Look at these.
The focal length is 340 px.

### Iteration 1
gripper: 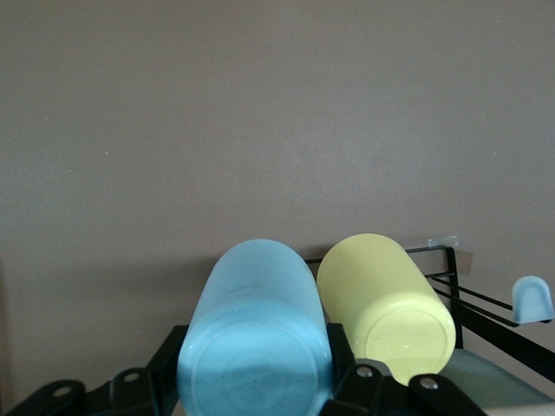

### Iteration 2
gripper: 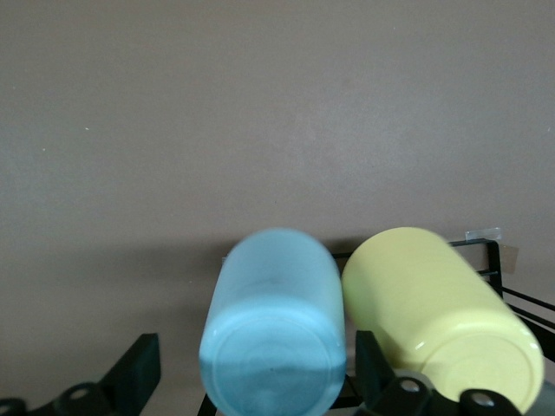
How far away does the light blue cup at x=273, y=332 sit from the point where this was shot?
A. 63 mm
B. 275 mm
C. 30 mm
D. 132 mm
D
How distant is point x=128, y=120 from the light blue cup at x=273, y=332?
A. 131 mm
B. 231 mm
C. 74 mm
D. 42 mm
B
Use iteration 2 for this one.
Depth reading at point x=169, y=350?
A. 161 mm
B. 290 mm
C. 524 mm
B
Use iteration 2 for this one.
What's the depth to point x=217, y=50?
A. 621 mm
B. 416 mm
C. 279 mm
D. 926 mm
C
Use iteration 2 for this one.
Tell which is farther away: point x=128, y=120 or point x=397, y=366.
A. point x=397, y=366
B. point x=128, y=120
B
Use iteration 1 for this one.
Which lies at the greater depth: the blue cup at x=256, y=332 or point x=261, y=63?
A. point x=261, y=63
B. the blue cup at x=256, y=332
A
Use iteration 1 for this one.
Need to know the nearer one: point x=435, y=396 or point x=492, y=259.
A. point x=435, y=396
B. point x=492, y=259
A
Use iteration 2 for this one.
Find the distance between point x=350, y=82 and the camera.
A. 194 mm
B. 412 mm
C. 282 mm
C
